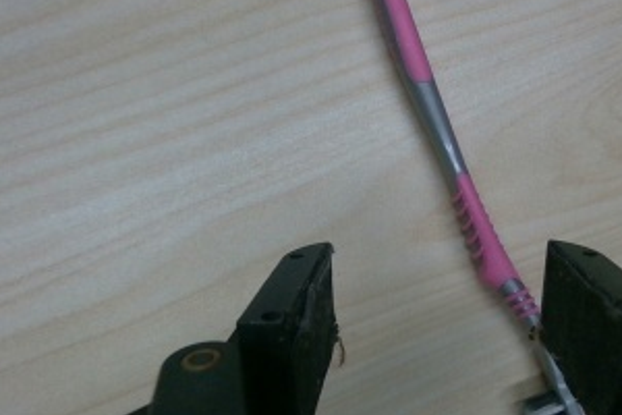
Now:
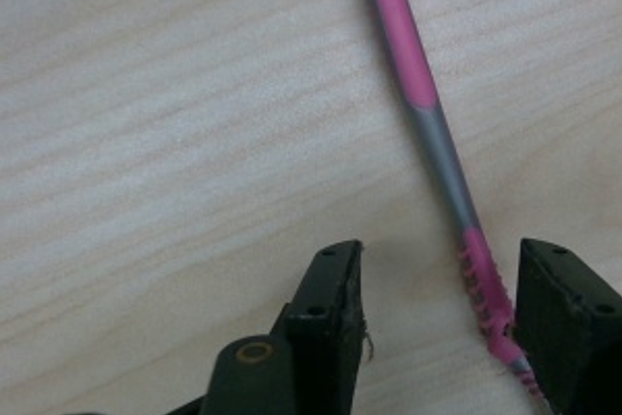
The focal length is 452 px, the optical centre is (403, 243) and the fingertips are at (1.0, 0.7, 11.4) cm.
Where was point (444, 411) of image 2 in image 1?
[439, 341]
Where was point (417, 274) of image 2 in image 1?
[420, 219]
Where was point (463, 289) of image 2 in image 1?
[459, 232]
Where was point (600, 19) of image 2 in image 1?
[552, 27]
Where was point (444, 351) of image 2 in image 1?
[443, 285]
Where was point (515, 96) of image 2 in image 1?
[490, 81]
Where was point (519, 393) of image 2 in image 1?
[510, 321]
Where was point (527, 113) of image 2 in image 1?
[500, 94]
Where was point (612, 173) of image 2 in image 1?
[570, 141]
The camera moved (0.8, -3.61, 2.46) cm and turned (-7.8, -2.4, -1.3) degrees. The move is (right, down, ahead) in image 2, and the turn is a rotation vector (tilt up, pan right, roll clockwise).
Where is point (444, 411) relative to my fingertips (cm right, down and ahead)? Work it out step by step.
Match in image 1: (439, 341)
Lens distortion: small
With the camera's turn undone = (439, 341) rotated by (7.8, 2.4, 1.3) degrees = (456, 279)
Disparity in y = 279 − 411 = -132 px
Pixels from centre = 279 − 243 = 36 px
Depth = (focal length × move down − pixels from centre × move ahead) ÷ disparity = (452 × (-3.61) − 36 × 2.46) ÷ (-132) = (-1631.72 − 88.56) ÷ (-132) = -1720.28 ÷ (-132) = 13.0 cm
Right of the camera = (x − centre x) × depth ÷ focal length = (444 − 403) × 13.0 ÷ 452 = 1.2 cm
Down from the camera = (y − centre y) × depth ÷ focal length = (411 − 243) × 13.0 ÷ 452 = 4.8 cm
From the fingertips = (right, down, depth) − fingertips = (1.2, 4.8, 13.0) − (1.0, 0.7, 11.4) = (0.2, 4.1, 1.6) cm
Between the fingers? no
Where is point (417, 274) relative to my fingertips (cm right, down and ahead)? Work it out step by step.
Match in image 1: (420, 219)
Lens distortion: small
With the camera's turn undone = (420, 219) rotated by (7.8, 2.4, 1.3) degrees = (441, 157)
Disparity in y = 157 − 274 = -117 px
Pixels from centre = 157 − 243 = -86 px
Depth = (focal length × move down − pixels from centre × move ahead) ÷ disparity = (452 × (-3.61) − (-86) × 2.46) ÷ (-117) = (-1631.72 − (-211.56)) ÷ (-117) = -1420.16 ÷ (-117) = 12.1 cm
Right of the camera = (x − centre x) × depth ÷ focal length = (417 − 403) × 12.1 ÷ 452 = 0.4 cm
Down from the camera = (y − centre y) × depth ÷ focal length = (274 − 243) × 12.1 ÷ 452 = 0.8 cm
From the fingertips = (right, down, depth) − fingertips = (0.4, 0.8, 12.1) − (1.0, 0.7, 11.4) = (-0.6, 0.1, 0.7) cm
Between the fingers? maybe
